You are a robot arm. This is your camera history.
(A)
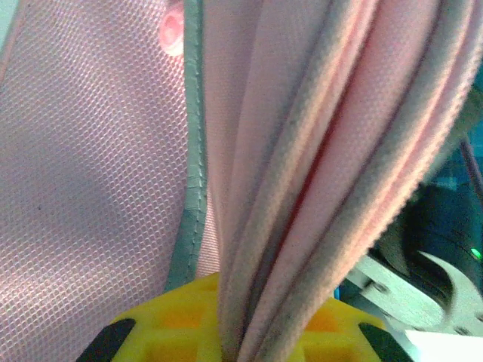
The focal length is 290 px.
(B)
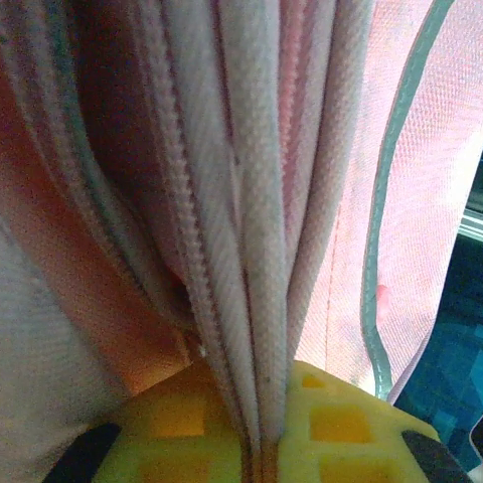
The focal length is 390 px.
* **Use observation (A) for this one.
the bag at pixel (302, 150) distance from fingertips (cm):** 5.5
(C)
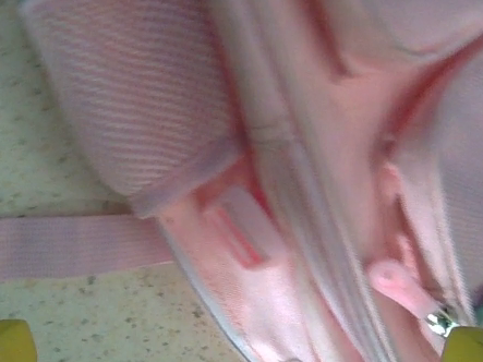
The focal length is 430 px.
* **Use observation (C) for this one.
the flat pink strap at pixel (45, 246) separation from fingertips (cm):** 11.6
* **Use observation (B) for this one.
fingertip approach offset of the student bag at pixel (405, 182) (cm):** 4.6
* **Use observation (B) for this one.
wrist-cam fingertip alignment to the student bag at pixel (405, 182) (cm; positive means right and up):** 4.3, 3.5
